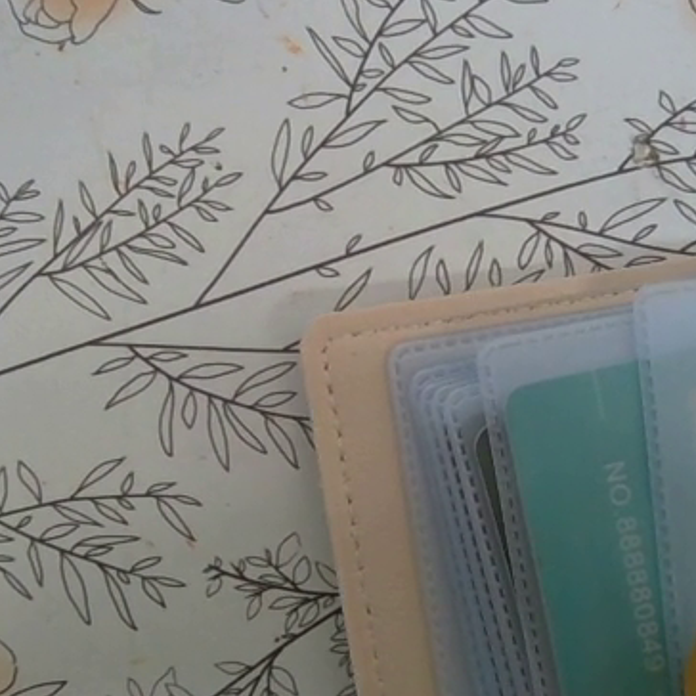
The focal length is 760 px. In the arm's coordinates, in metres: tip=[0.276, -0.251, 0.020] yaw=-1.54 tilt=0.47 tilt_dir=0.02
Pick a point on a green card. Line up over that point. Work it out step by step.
Green card: pixel (591, 568)
Spot straight below the gripper: (320, 622)
Offset right in the picture ≈ 0.035 m
Offset up in the picture ≈ 0.010 m
Picture right, in the arm's axes = (cos(yaw), sin(yaw)) = (cos(-1.54), sin(-1.54)) = (0.031, -1.000)
Picture up, in the arm's axes = (-sin(yaw), cos(yaw)) = (1.000, 0.031)
Move = offset right * picture right + offset up * picture up = 0.035 * (0.031, -1.000) + 0.010 * (1.000, 0.031) = (0.011, -0.035) m
Target = tip + move = (0.276, -0.251) + (0.011, -0.035) = (0.287, -0.286) m
Distance to move = sqrt(0.011^2 + (-0.035)^2) = 0.037 m
Lined up already (within 0.02 m)? 0.037 >= 0.02, so no
